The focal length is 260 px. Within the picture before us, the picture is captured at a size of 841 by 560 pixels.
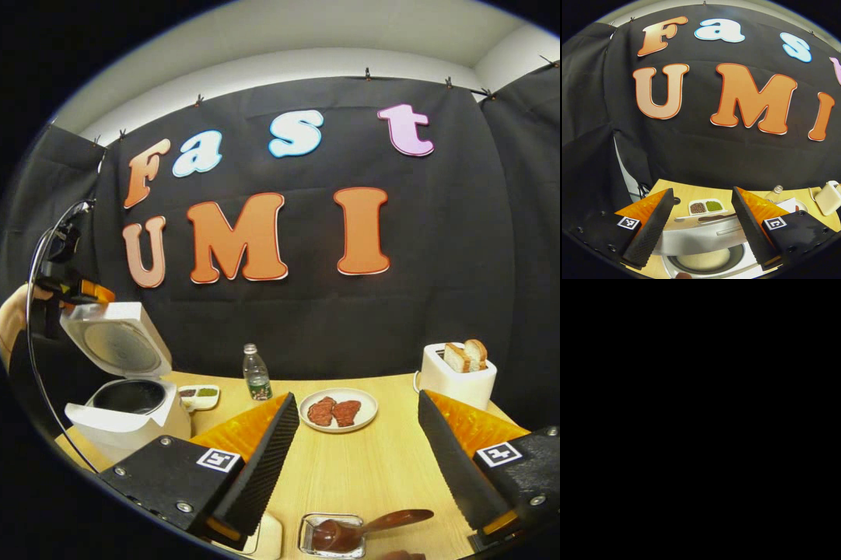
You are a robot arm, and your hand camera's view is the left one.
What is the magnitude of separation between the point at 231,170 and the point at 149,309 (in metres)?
0.702

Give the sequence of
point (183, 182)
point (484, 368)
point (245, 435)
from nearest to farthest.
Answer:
point (245, 435) < point (484, 368) < point (183, 182)

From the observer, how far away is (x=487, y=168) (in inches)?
22.71

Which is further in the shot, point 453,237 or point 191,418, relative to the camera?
point 453,237

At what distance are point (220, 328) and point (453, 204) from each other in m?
0.940

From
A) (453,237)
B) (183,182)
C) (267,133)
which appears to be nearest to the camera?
(453,237)

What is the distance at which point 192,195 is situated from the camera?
33.67 inches

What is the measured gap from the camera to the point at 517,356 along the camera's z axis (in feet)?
1.694

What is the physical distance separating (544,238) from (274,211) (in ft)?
2.937

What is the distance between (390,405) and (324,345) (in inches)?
12.75

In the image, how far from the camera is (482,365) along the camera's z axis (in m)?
0.323

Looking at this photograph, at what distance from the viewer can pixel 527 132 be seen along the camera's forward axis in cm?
38.6

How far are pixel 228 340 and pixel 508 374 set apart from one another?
1.043 m

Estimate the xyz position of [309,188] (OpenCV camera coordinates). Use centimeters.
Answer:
(7.8, -33.1, 74.8)

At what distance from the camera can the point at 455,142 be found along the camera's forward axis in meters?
0.601

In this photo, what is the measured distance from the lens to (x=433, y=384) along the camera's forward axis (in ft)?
1.394

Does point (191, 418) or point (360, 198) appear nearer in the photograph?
point (191, 418)

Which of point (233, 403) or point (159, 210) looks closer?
point (233, 403)

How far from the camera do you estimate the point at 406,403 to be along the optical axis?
49.7cm

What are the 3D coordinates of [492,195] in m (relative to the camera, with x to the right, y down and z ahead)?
(0.703, -0.354, 0.582)

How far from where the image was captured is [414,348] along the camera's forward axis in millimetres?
706

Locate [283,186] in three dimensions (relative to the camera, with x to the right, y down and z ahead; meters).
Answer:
(-0.005, -0.345, 0.769)

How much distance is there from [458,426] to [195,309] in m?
0.919
